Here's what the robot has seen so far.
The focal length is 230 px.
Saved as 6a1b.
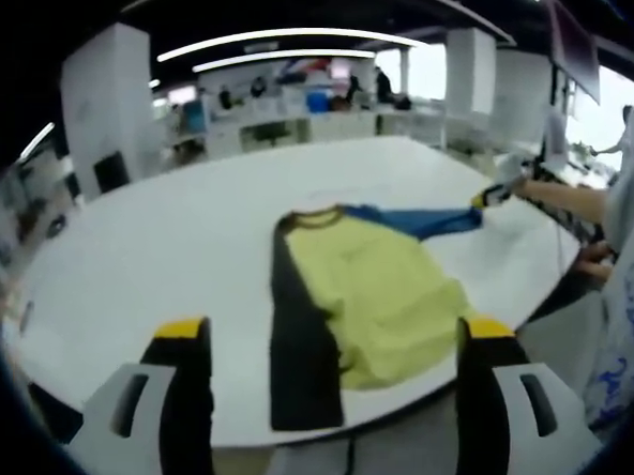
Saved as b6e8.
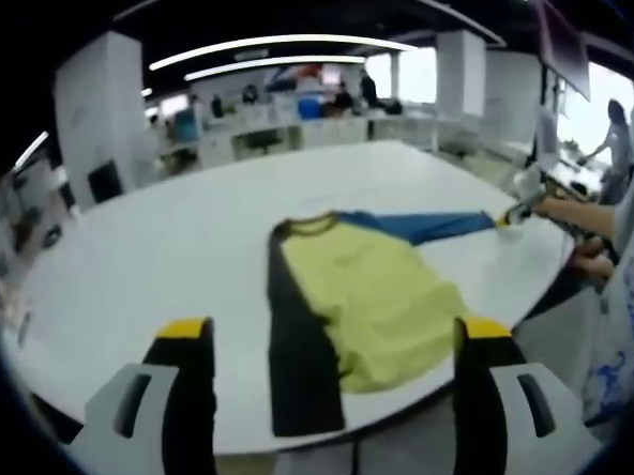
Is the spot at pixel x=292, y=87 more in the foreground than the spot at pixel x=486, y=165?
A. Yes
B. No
B

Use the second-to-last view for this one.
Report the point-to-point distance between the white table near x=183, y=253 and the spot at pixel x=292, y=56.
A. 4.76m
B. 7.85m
B

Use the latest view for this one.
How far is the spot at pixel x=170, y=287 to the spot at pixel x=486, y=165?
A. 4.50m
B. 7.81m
A

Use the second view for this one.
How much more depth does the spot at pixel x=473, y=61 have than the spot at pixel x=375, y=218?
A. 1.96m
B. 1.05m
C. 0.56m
A

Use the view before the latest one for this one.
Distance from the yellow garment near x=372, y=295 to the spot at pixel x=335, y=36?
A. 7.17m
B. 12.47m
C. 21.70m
A

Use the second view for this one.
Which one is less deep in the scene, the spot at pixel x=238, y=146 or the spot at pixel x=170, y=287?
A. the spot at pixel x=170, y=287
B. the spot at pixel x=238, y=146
A

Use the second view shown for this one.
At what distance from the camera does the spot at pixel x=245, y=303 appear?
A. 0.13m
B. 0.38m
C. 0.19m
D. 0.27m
B

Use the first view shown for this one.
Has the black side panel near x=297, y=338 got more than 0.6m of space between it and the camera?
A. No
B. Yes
A

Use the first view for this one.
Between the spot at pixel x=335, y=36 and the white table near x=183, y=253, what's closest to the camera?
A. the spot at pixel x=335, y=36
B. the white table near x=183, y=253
B

